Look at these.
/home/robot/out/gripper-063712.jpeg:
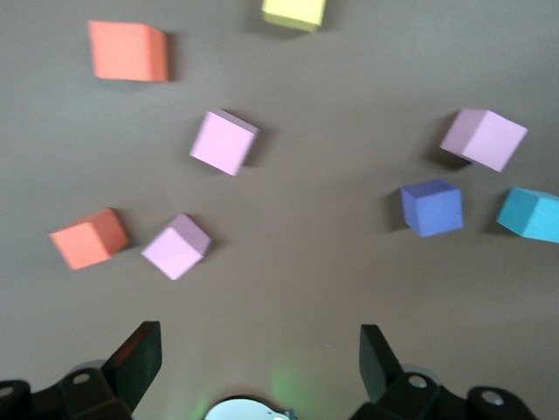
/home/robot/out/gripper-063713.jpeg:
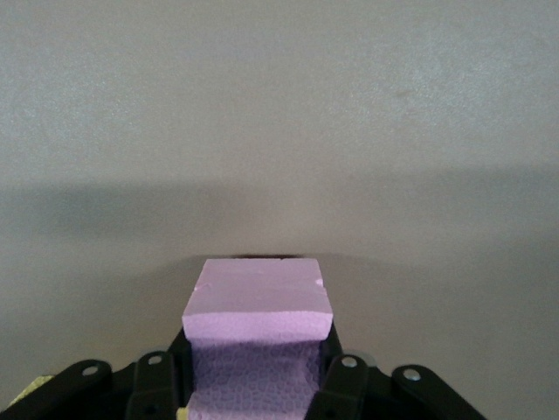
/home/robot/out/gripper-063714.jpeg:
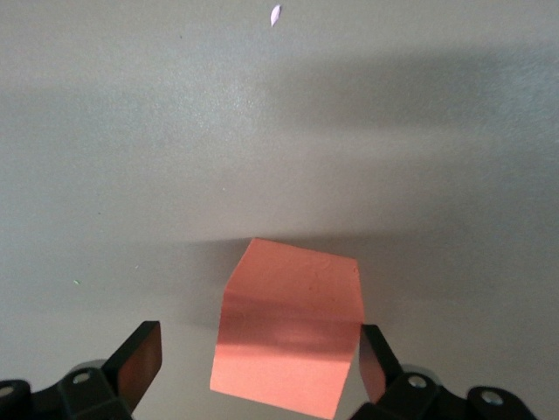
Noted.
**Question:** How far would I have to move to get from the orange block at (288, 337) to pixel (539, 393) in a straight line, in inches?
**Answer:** 7 in

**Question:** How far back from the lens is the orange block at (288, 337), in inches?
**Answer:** 6 in

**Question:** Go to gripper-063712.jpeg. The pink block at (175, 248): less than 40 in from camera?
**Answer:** yes

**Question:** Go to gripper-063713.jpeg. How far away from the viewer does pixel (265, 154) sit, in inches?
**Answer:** 8 in

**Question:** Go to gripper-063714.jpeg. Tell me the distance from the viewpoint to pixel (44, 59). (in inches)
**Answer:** 7 in

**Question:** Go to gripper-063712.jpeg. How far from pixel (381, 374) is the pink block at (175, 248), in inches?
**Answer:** 16 in

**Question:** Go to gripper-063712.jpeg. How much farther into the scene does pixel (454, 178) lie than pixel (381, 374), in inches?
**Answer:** 15 in

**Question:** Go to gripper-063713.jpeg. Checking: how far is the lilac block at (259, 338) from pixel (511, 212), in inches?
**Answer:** 7 in

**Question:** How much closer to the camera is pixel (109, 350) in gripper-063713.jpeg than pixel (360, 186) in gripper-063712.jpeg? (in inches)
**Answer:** 12 in

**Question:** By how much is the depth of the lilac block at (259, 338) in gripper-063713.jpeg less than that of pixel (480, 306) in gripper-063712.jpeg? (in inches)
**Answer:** 18 in

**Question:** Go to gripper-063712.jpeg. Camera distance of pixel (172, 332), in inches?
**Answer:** 23 in

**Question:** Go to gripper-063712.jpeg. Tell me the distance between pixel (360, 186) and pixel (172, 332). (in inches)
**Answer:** 16 in

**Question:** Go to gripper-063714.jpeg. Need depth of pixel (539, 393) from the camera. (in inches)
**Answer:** 8 in

